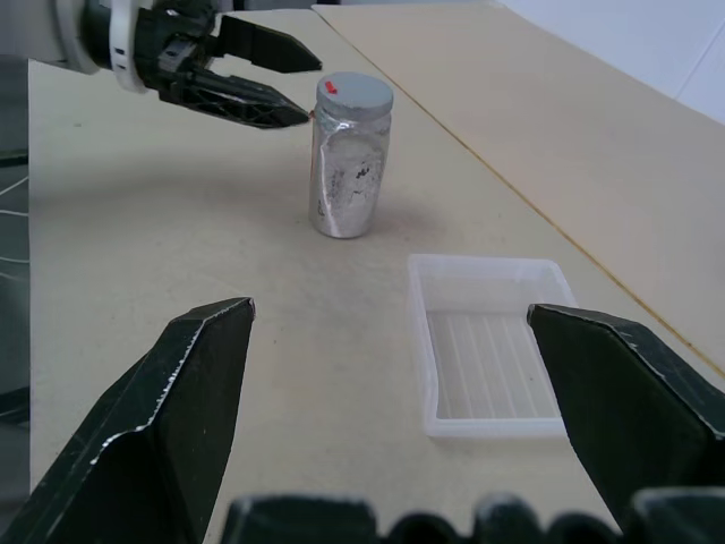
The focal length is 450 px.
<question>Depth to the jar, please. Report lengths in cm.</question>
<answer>30.3</answer>
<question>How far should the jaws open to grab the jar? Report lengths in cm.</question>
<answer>5.1</answer>
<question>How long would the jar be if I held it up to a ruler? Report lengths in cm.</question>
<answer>11.4</answer>
